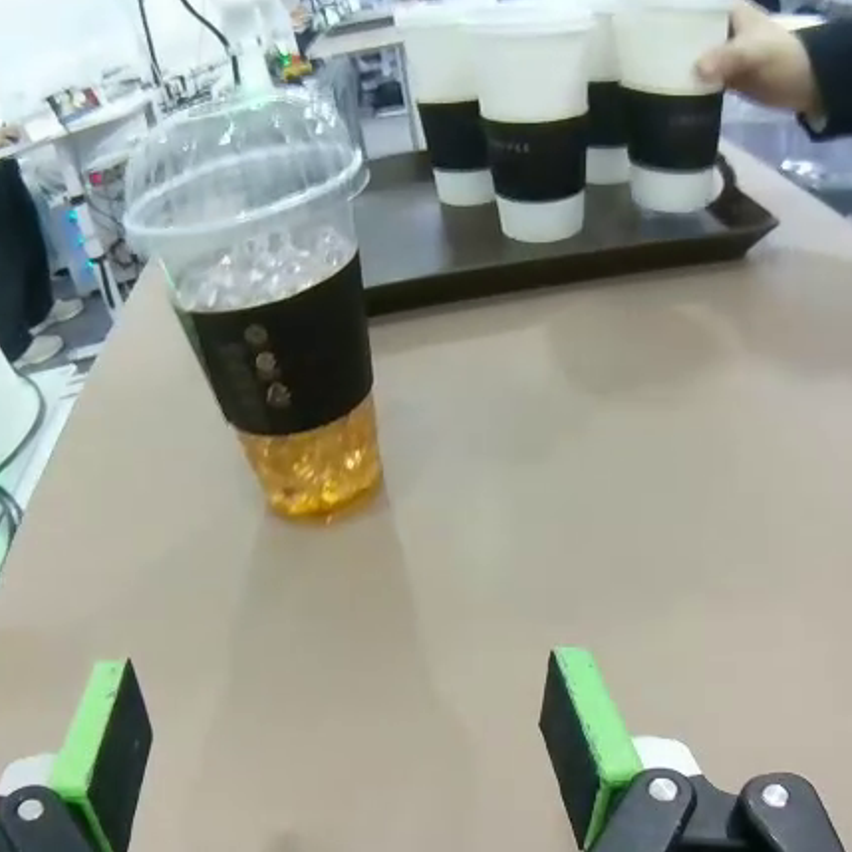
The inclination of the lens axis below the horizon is 36°.
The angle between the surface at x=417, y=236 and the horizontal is 0°.
